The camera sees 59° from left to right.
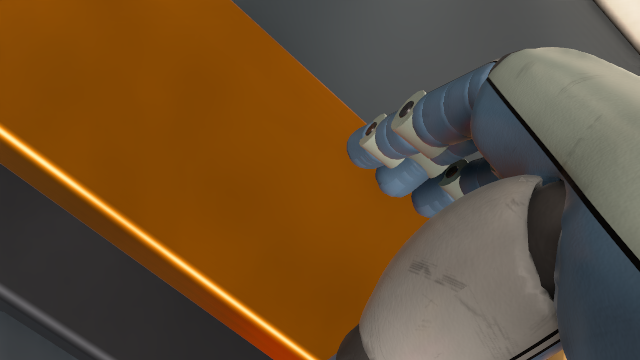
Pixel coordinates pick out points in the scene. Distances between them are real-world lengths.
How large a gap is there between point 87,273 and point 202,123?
0.333 ft

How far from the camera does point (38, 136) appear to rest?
185 millimetres

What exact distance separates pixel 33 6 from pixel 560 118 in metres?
0.188

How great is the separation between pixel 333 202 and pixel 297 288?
4.5cm

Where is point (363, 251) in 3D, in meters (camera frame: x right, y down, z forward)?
(0.019, 0.031, 0.250)

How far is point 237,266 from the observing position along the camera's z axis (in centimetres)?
21.0

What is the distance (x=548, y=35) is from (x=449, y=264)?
2.478 ft

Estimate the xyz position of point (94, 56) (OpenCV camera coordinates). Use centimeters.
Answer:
(-8.2, -4.5, 20.8)

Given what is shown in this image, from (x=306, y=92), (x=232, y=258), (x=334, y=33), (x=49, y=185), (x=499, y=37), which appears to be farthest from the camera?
(x=499, y=37)

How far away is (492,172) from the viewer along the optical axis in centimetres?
16.3

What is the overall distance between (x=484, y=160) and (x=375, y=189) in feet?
0.338

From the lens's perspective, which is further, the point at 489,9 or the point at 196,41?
the point at 489,9

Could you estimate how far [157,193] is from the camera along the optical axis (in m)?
0.202

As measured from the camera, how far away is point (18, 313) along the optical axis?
0.827 ft

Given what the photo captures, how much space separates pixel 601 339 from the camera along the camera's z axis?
6.0 centimetres

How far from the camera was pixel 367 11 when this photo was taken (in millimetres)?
528

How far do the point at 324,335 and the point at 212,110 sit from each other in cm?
10.0

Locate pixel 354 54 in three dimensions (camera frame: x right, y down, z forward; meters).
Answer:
(0.030, -0.108, 0.492)

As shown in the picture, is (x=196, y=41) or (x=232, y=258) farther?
(x=196, y=41)

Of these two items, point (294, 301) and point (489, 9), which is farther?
point (489, 9)

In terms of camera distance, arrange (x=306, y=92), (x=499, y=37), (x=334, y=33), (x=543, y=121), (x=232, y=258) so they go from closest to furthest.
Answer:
(x=543, y=121) < (x=232, y=258) < (x=306, y=92) < (x=334, y=33) < (x=499, y=37)

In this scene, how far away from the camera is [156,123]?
0.699 feet

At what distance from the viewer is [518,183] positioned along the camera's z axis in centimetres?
7.9
